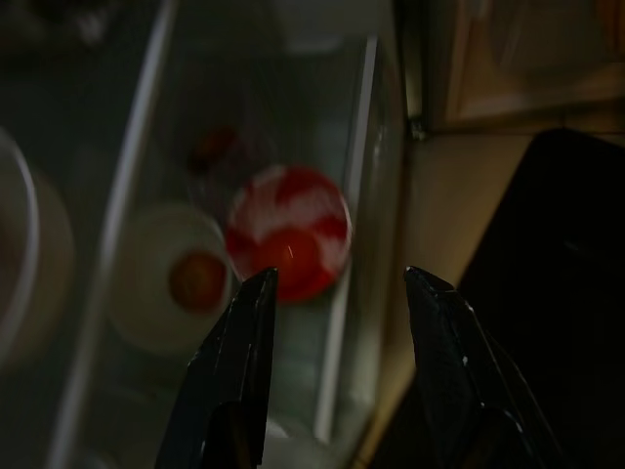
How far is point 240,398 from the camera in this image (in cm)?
6.9

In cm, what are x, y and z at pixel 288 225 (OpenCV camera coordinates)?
(-2.5, -1.2, 42.5)

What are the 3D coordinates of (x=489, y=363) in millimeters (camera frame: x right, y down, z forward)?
(33, 24, 72)

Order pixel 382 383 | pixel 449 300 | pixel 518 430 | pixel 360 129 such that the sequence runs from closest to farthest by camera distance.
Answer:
pixel 518 430 < pixel 449 300 < pixel 360 129 < pixel 382 383

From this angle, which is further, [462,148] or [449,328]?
[462,148]

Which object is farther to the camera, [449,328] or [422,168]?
[422,168]

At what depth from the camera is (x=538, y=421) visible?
63 millimetres

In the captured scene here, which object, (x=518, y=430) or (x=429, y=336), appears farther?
(x=429, y=336)

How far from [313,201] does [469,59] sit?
34.6 cm

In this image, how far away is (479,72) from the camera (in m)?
0.597

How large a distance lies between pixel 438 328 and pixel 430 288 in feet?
0.037

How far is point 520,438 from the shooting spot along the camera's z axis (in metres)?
0.062

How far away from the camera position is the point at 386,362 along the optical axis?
0.667 meters

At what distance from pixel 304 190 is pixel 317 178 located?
0.80 inches

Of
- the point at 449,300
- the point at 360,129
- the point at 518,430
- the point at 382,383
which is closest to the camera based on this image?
the point at 518,430

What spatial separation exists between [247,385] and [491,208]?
773 millimetres

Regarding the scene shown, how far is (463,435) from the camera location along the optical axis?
68 millimetres

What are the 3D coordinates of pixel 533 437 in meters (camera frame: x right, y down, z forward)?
(0.036, 0.032, 0.061)

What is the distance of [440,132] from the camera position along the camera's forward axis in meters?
0.808

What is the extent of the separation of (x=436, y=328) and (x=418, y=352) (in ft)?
0.050

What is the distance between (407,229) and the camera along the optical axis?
0.782 metres

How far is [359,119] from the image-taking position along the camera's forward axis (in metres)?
0.477

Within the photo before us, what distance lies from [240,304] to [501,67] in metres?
0.647
